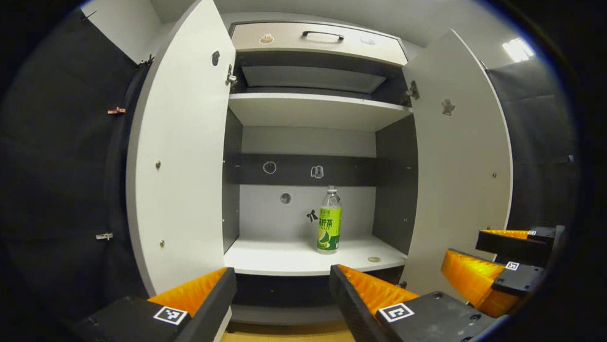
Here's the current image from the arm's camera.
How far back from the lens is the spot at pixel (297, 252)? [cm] Somewhere near 51.8cm.
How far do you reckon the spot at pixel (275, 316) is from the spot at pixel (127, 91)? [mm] Around 1324mm.
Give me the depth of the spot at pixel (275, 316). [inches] The depth is 15.7in.
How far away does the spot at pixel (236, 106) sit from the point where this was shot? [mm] Roughly 463mm from the viewpoint.
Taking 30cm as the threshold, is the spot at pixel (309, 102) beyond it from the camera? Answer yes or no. Yes
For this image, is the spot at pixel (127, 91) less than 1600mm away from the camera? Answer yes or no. Yes
